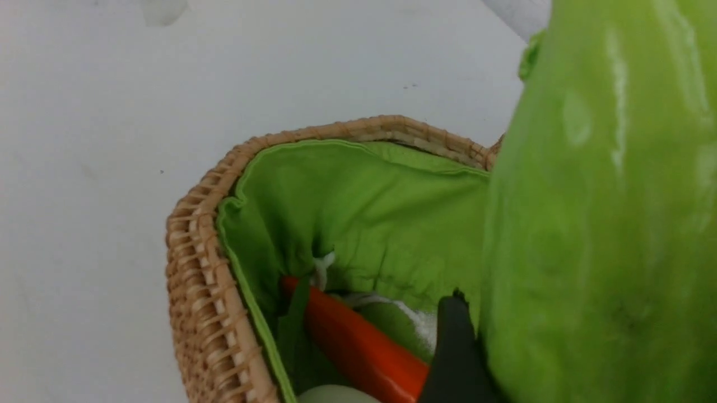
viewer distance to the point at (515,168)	8.1 centimetres
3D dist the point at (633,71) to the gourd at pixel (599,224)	2.0 centimetres
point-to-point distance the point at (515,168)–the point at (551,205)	0.9 centimetres
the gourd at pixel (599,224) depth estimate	7.0 centimetres
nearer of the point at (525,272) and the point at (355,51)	the point at (525,272)
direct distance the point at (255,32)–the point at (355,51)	10.9 centimetres
